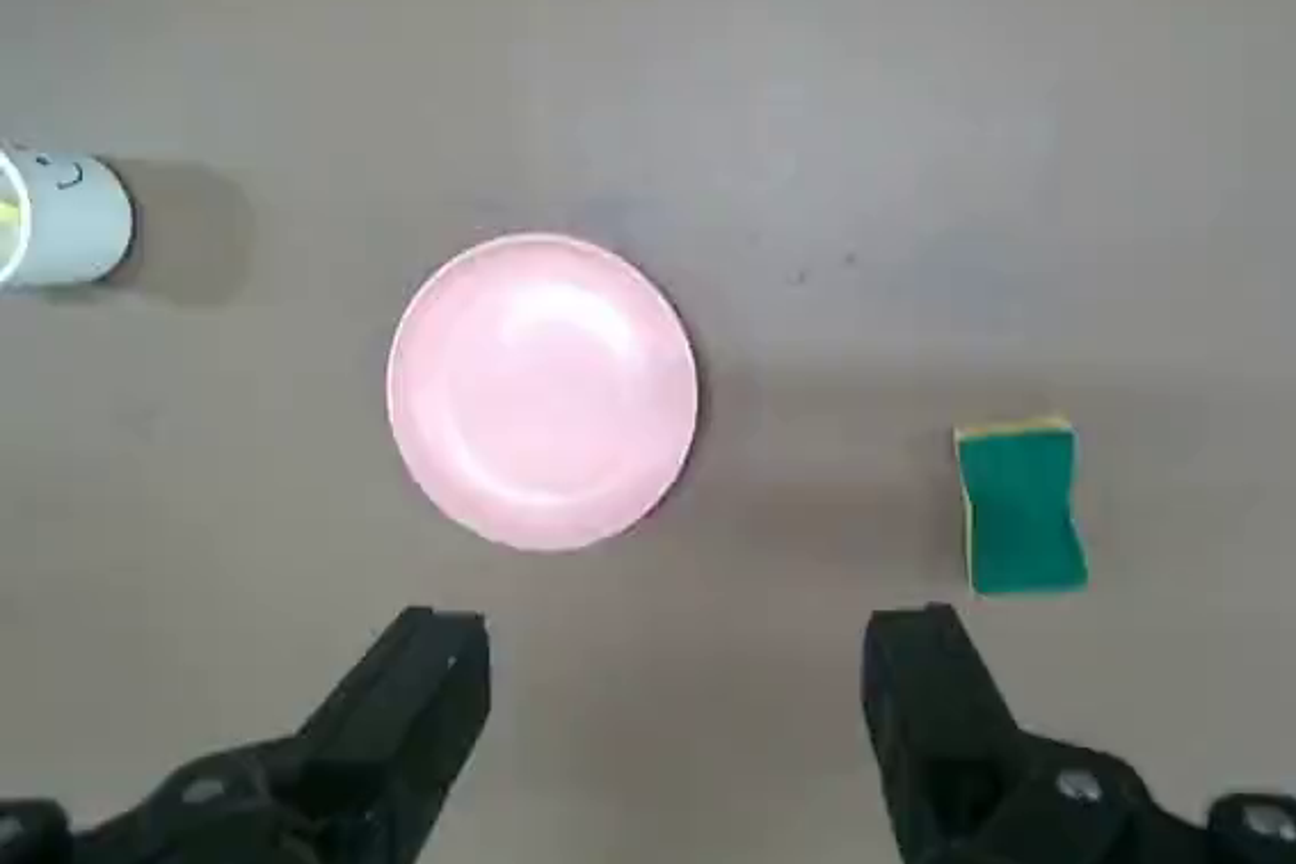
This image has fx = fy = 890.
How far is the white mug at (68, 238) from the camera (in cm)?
56.6
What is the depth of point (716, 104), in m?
0.545
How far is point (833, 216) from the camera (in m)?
0.545
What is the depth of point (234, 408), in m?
0.599
